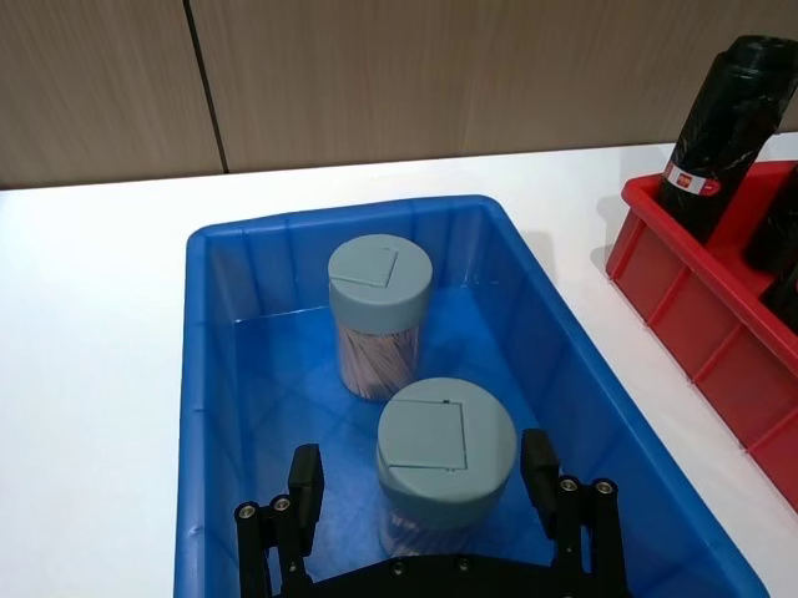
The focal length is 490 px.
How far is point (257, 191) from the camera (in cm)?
42.0
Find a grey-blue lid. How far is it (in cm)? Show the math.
Location: (380, 273)
Endpoints: (329, 284), (430, 284)
Apparent span = 430 - 329 = 101 px
Real span ≈ 4.6 cm
Distance = focal length · real span / apparent span = 490 · 4.6 / 101 = 22.3 cm
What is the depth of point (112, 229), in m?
0.37
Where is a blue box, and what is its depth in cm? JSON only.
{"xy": [264, 393], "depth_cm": 27.4}
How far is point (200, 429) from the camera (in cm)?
18.2
